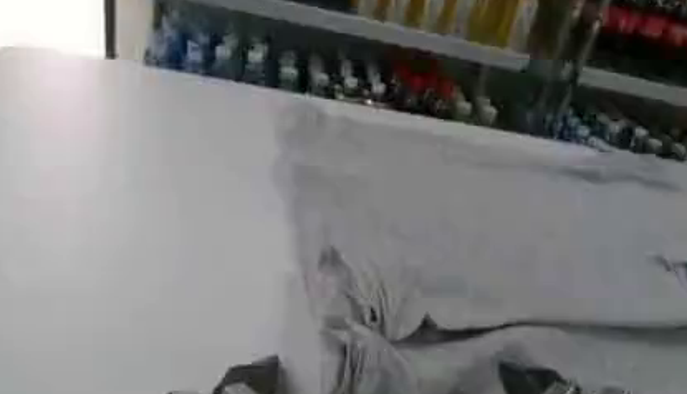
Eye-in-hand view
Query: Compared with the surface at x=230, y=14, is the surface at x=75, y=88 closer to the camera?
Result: yes
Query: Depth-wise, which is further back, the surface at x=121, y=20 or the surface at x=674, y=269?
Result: the surface at x=121, y=20
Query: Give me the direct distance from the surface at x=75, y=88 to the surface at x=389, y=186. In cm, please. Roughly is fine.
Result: 25 centimetres
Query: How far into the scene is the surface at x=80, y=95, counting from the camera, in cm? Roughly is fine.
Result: 42 centimetres
